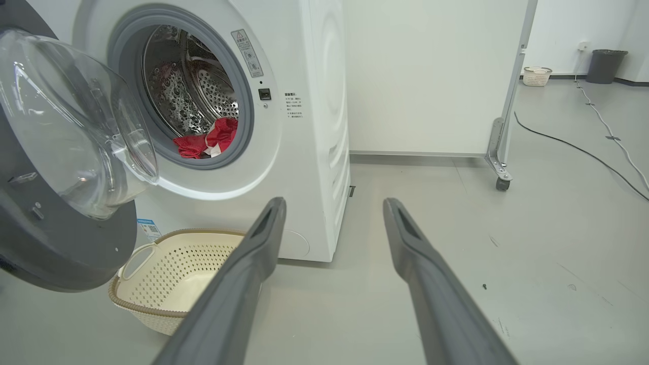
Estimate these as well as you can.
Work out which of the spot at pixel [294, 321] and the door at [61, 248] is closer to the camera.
door at [61, 248]

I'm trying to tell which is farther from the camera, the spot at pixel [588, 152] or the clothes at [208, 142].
spot at pixel [588, 152]

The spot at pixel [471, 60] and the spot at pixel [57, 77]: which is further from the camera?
spot at pixel [471, 60]

